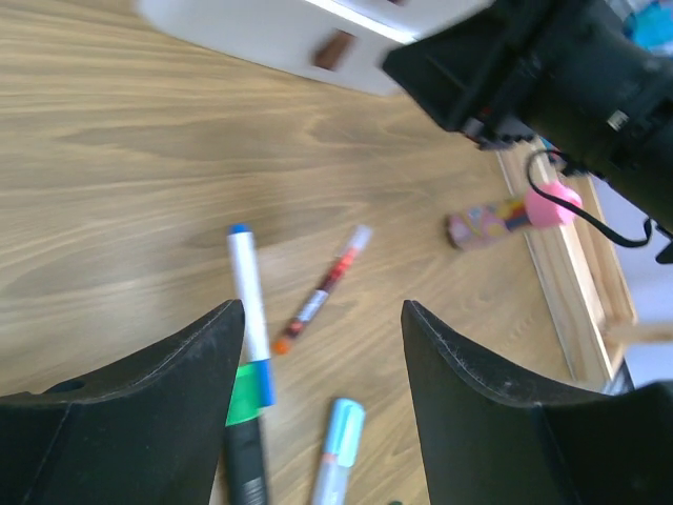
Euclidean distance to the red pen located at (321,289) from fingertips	17.2 centimeters
